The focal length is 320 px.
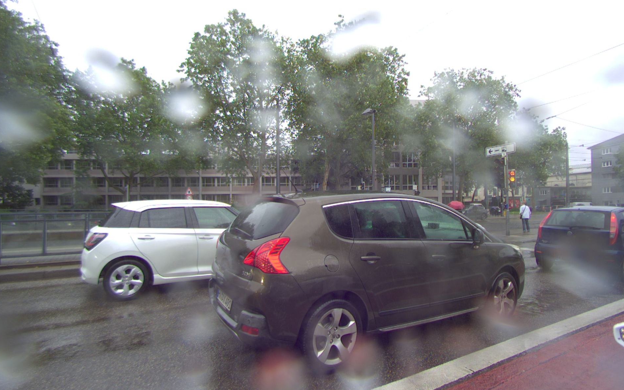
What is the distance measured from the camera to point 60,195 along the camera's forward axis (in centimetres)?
5902

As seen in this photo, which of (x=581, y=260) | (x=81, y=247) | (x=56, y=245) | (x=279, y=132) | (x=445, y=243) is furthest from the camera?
(x=279, y=132)

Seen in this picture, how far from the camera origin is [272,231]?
9.08 feet

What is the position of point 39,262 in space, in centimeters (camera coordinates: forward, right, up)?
(666, -556, -132)

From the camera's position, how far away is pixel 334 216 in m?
2.64

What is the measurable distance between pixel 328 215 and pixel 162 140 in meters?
54.9

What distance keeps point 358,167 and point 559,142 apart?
50815mm

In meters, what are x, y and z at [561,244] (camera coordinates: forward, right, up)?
(6.87, 5.34, -1.02)

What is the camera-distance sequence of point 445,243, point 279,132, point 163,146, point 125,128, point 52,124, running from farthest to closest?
point 163,146, point 125,128, point 279,132, point 52,124, point 445,243

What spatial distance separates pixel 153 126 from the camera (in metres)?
45.7

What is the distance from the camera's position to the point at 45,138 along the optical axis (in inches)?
1013

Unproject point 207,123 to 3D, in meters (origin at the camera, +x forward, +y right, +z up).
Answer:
(32.50, -10.44, 6.88)

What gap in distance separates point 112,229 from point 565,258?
8552 mm

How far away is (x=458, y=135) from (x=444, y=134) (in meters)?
12.5

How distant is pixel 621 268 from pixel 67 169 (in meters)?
72.2

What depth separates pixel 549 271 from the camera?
6857 millimetres

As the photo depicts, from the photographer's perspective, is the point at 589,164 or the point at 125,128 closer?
the point at 125,128

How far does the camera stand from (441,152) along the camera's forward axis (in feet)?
146

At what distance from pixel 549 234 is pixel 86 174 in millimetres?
66297

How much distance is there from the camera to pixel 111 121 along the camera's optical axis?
42.9 m

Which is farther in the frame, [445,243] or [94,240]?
[94,240]

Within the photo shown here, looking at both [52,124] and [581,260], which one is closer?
[581,260]

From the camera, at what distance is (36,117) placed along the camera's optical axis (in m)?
24.7
